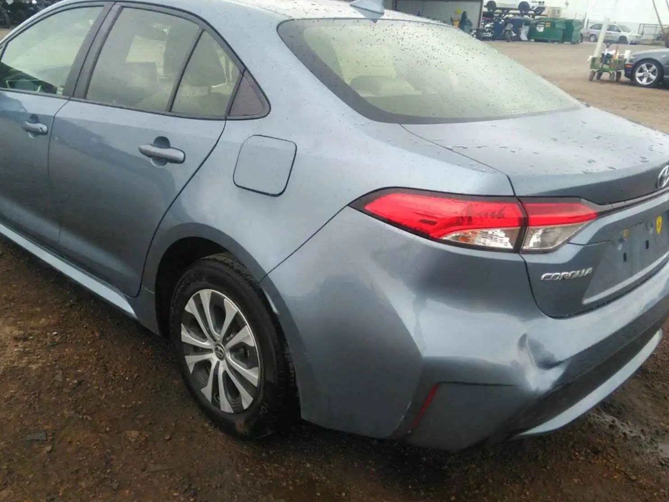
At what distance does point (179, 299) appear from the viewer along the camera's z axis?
2322mm

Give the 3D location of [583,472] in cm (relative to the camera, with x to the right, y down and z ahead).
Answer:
(92, 82, 230)

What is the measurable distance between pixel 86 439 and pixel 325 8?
6.62 ft

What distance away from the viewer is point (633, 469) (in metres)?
2.33

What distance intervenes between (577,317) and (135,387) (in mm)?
1803

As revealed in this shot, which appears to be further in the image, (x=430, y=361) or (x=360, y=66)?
(x=360, y=66)

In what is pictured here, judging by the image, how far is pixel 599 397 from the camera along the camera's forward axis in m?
2.07

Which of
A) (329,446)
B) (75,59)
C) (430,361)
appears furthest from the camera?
(75,59)

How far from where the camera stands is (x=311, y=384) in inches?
76.1

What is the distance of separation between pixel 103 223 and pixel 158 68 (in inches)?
28.1

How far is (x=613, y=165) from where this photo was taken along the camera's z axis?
188 cm

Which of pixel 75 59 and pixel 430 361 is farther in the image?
pixel 75 59

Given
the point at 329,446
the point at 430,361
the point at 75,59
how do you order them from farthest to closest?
the point at 75,59 > the point at 329,446 > the point at 430,361

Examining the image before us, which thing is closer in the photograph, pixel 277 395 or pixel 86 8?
pixel 277 395

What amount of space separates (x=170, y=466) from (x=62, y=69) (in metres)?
2.00

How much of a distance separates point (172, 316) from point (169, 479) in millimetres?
619

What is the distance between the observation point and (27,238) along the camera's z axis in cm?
320

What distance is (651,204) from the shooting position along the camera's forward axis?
6.67 ft

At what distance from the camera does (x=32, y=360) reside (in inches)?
106

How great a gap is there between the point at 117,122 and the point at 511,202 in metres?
1.67

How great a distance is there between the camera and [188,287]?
226 centimetres

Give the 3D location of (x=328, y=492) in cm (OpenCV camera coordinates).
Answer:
(-2, 84, 211)

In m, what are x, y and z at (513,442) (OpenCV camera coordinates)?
(0.71, 0.76, 2.47)
